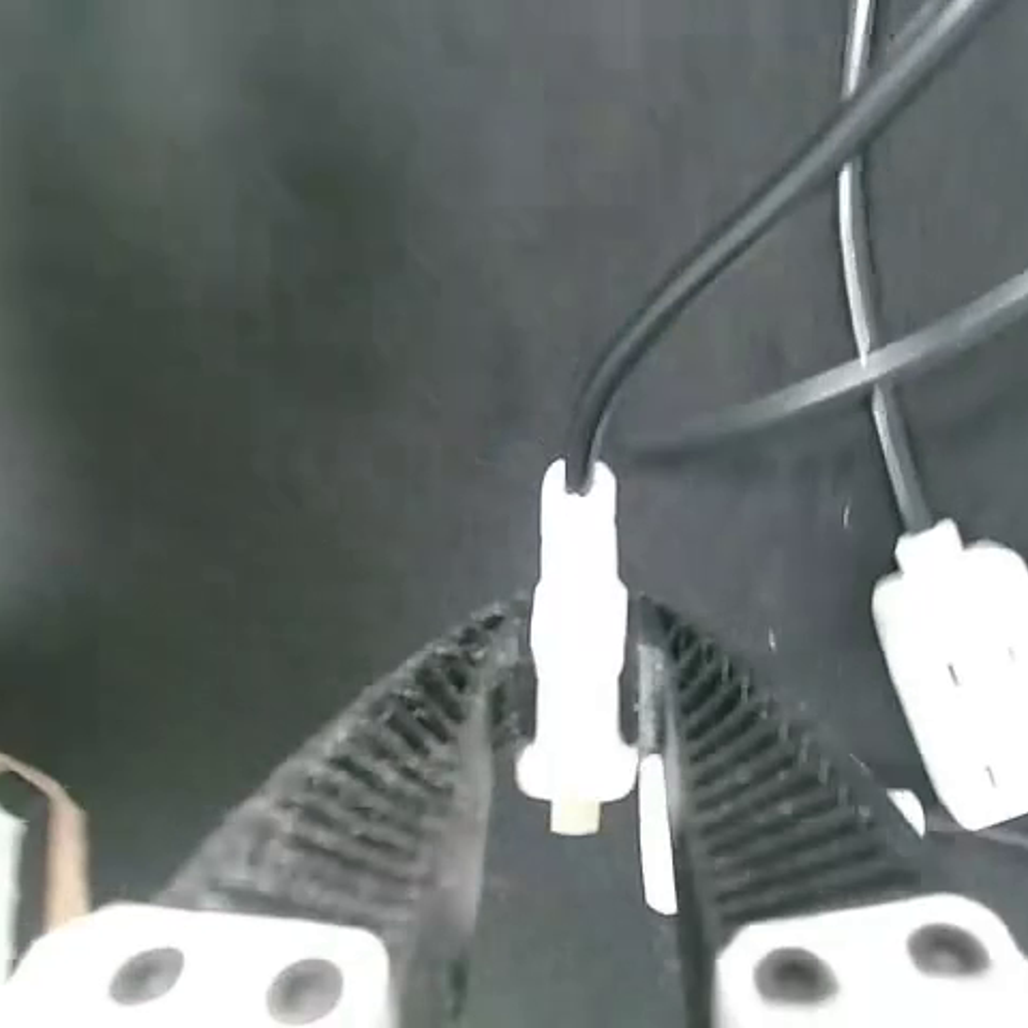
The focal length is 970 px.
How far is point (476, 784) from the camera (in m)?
0.10
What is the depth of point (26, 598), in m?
0.21
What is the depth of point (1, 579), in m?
0.21
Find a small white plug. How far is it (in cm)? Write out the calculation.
Location: (577, 765)
Opposite edges: (576, 495), (576, 834)
Span in pixels = 834 - 495 = 339 px
Real span ≈ 4.5 cm
Distance = focal length * real span / span in pixels = 970 * 4.5 / 339 = 12.9 cm
